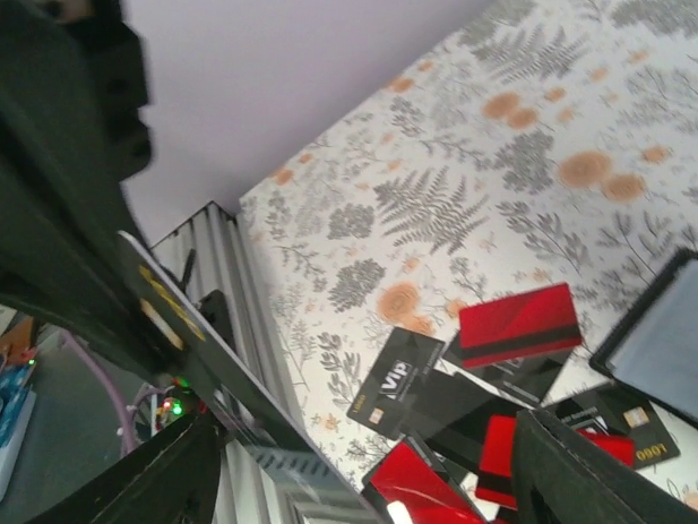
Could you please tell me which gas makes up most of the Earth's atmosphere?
Nitrogen
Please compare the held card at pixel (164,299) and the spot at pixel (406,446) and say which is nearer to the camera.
Of the spot at pixel (406,446) and the held card at pixel (164,299), the one nearer the lens is the held card at pixel (164,299).
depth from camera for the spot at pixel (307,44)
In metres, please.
The distance from the camera to the spot at pixel (307,44) is 0.655m.
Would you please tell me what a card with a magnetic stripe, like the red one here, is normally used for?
Making payments or identifying a member
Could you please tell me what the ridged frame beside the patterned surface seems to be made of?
Metal, probably aluminium
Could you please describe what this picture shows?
Several red and black cards lie scattered on a surface with a grey and orange plant pattern, with dark gripper parts in the foreground and a metal frame at the left.
